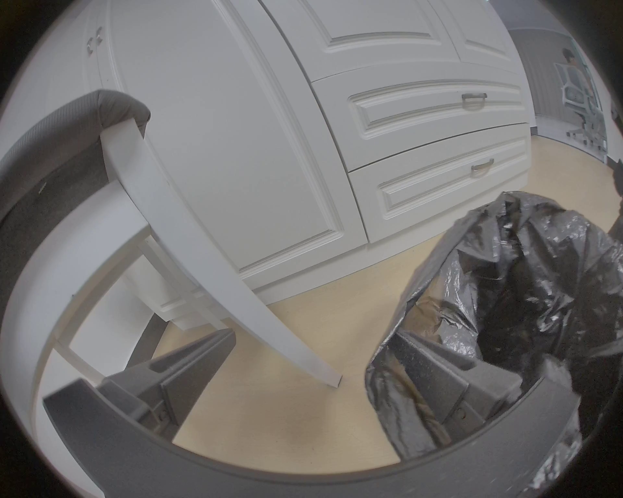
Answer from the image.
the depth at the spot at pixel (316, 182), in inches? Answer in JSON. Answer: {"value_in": 12.4}
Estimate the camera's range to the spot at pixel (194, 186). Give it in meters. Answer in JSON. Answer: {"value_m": 0.292}
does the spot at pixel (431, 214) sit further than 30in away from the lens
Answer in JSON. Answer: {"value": false}
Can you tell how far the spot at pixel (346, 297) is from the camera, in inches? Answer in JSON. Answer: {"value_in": 16.1}
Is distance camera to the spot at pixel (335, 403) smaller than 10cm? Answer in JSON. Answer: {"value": false}
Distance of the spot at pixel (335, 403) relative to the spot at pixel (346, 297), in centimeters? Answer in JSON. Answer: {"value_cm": 24.0}
